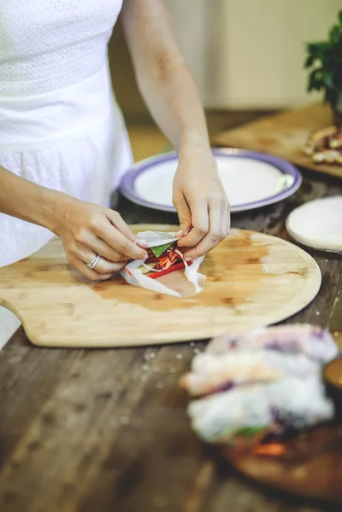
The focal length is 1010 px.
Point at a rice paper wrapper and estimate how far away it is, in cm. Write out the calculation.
Pixel: (156, 282)
Opposite edges: (134, 259), (203, 288)
Apparent size = √((203 - 134)² + (288 - 259)²) = 75 px
Real size ≈ 9.6 cm
Depth = focal length × real size / apparent size = 1010 × 9.6 / 75 = 129.3 cm
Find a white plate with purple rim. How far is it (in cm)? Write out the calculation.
Pixel: (232, 172)
Opposite edges: (121, 183), (301, 177)
Apparent size = √((301 - 121)² + (183 - 177)²) = 180 px
Real size ≈ 28.1 cm
Depth = focal length × real size / apparent size = 1010 × 28.1 / 180 = 157.7 cm
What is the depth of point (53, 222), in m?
1.314
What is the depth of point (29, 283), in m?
1.328
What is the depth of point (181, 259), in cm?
133.3
